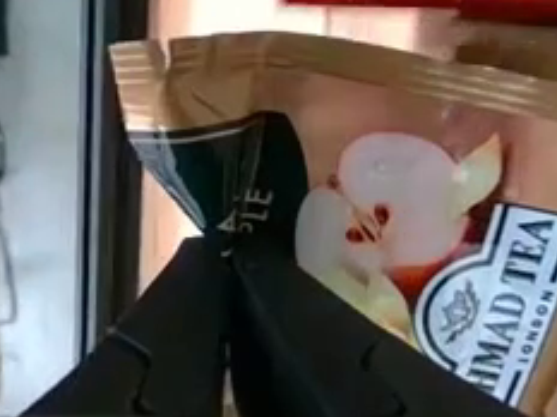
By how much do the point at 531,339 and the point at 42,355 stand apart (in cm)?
216.1

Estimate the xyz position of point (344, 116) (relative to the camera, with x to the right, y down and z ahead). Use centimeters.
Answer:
(0.8, -1.2, 10.2)

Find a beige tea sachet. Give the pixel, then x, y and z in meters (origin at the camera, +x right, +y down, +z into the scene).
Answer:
[469,264], at (0.023, 0.007, 0.103)

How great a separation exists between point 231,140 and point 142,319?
0.106ft

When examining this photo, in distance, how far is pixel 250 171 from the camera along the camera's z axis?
0.104 metres

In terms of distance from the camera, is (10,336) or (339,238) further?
(10,336)

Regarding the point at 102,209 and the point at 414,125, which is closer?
the point at 414,125

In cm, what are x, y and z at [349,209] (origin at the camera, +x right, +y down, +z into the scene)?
(0.9, 0.0, 10.3)

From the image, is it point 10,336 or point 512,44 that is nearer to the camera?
point 512,44

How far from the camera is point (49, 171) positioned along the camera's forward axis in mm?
1981

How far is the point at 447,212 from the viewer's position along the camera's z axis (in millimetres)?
101

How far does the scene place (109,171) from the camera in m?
0.292

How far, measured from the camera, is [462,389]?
6.9 centimetres

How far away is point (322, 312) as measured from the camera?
0.271ft

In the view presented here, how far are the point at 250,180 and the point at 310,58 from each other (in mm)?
18

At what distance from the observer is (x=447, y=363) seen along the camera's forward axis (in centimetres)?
10.8

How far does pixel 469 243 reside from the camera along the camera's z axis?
10.2cm

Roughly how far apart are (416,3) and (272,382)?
0.061 m
